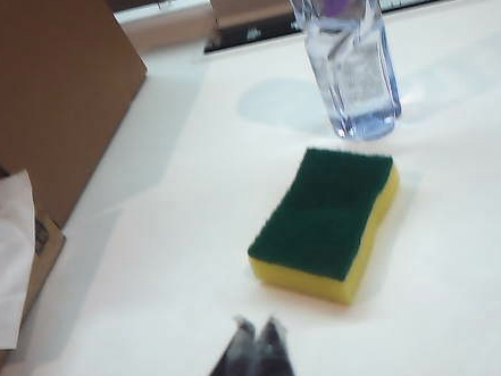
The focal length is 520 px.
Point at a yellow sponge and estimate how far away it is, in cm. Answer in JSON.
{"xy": [326, 222], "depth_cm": 33.9}
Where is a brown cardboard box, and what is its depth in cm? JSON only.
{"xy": [25, 60], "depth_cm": 43.2}
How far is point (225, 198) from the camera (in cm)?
42.1
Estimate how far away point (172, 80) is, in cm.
59.3
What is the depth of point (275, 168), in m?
0.43
